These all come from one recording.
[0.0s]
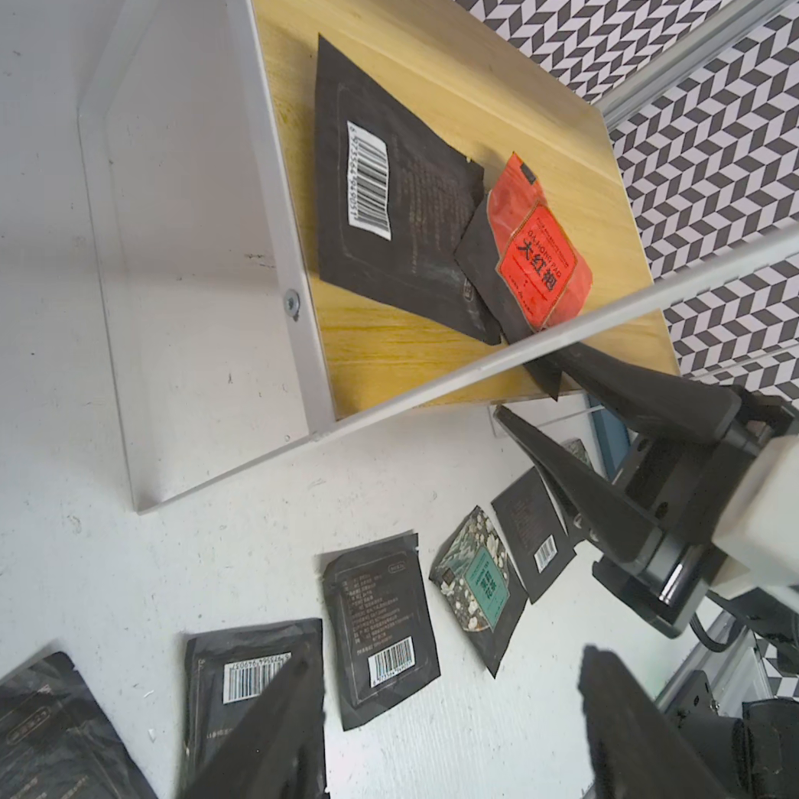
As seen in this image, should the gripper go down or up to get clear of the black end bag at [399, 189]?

Down

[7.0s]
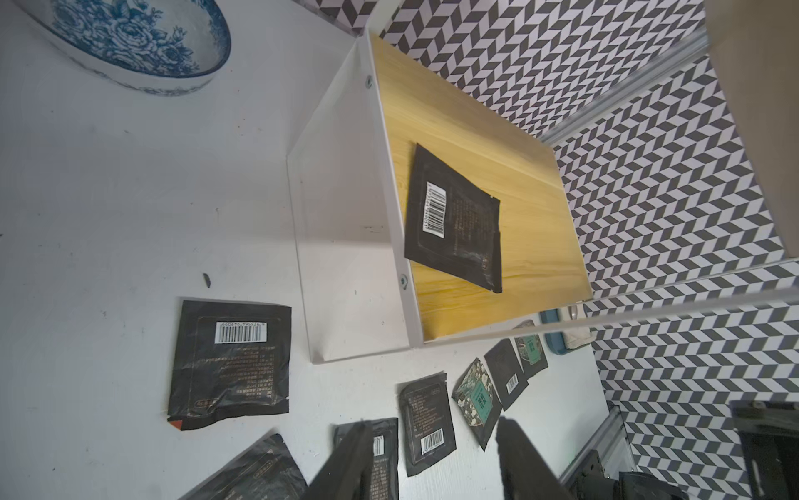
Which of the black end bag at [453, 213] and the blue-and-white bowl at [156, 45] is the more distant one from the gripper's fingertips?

The blue-and-white bowl

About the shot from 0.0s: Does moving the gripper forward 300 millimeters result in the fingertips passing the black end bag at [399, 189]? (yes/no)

Yes

